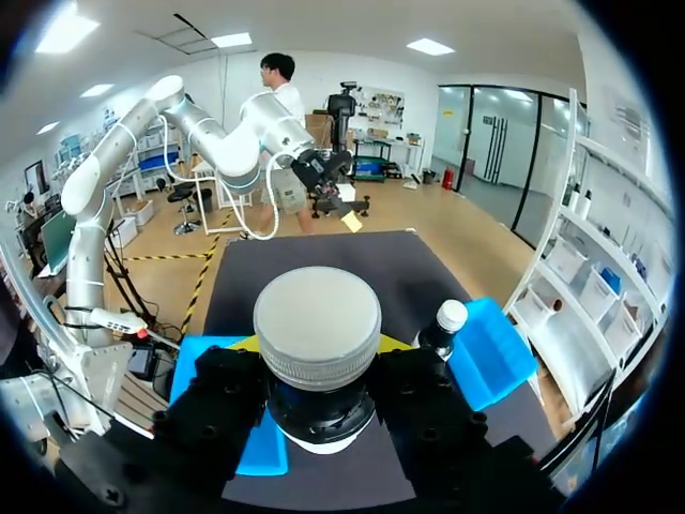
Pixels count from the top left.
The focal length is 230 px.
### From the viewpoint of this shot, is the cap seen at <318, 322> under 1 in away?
no

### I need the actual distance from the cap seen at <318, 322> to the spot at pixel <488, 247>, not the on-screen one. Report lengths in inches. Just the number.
114

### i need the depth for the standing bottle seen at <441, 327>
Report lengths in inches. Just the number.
10

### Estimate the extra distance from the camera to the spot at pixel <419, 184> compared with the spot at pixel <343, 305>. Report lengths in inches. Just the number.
152

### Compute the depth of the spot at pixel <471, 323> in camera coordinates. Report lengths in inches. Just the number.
18

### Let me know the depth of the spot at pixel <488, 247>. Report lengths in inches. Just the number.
88

